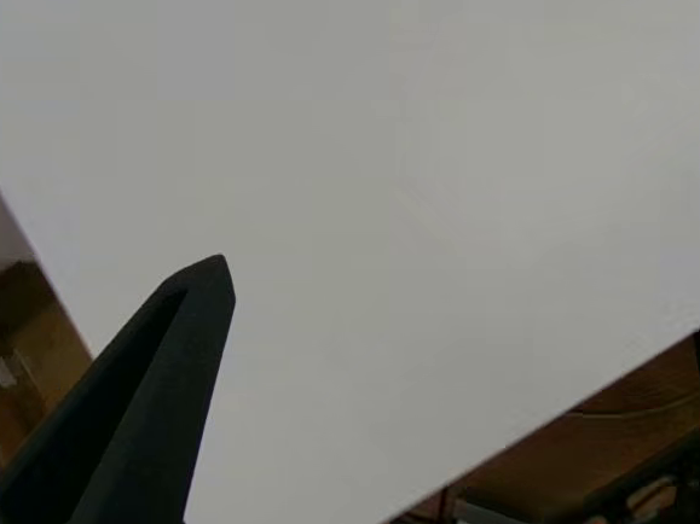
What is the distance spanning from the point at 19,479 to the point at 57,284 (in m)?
0.55

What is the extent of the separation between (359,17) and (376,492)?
316mm

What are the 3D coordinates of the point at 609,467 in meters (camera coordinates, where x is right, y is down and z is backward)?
(0.418, 0.331, -1.190)

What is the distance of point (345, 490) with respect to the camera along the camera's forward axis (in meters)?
0.52

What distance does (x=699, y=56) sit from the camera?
455mm

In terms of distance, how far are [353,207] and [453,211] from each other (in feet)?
0.23

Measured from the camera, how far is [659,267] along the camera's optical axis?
17.96 inches

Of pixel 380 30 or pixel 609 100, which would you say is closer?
pixel 609 100

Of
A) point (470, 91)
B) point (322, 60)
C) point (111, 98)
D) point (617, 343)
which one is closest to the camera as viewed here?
point (617, 343)

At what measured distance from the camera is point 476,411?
49.2 centimetres

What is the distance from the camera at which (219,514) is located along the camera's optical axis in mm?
550

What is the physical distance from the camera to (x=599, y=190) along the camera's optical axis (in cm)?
47.2

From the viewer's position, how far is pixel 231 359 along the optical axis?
0.56 metres

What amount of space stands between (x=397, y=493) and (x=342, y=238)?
0.567 ft

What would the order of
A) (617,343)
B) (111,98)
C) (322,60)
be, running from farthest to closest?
(111,98) > (322,60) > (617,343)

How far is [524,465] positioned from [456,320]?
823 mm

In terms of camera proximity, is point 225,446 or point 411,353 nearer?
point 411,353

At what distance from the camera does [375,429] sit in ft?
1.69

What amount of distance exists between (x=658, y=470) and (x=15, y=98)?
528mm

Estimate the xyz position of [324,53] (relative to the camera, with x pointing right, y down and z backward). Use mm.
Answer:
(-14, -139, -543)

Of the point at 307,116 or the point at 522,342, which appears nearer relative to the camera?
the point at 522,342

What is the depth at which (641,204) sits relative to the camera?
462 mm

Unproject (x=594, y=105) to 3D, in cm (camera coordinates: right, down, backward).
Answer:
(15.3, -9.8, -47.6)
